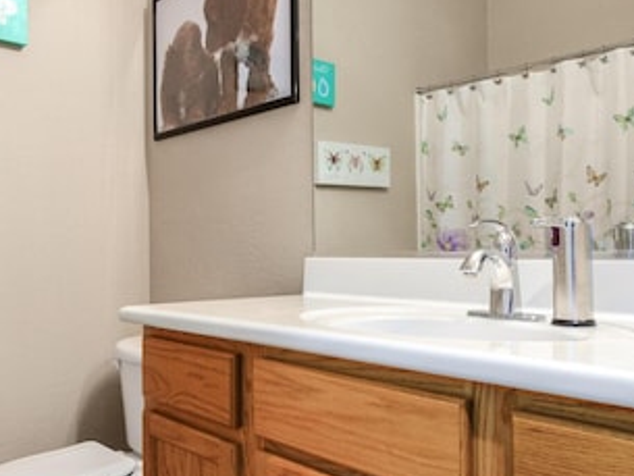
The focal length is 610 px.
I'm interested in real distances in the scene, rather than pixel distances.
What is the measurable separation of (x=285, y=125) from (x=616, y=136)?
82 cm

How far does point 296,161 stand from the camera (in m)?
1.72

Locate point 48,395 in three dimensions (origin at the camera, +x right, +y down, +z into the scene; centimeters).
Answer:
(-88, 52, 189)

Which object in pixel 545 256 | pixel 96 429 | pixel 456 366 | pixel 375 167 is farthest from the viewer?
pixel 96 429

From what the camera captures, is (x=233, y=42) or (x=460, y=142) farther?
(x=233, y=42)

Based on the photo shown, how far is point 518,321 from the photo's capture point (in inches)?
46.6

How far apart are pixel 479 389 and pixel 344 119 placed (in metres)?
1.03

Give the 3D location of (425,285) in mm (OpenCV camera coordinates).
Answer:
(234, 109, 1413)

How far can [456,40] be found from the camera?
148 cm

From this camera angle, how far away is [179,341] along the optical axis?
1.20m

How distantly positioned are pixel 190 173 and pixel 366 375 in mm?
1317

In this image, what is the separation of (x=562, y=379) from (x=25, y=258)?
5.50 ft

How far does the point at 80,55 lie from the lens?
6.58 feet

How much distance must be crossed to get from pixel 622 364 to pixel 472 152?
0.85 m

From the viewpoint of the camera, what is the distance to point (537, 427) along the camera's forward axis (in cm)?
71

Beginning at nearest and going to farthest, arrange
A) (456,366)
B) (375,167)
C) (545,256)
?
(456,366) → (545,256) → (375,167)

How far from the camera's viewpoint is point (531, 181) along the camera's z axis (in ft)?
4.51

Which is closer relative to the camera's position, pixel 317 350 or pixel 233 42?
pixel 317 350

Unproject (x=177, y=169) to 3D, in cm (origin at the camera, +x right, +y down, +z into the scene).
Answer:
(-49, -24, 208)

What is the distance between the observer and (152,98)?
2172mm

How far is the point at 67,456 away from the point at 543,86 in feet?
4.92

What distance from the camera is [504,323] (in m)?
1.18

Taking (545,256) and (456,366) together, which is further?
(545,256)
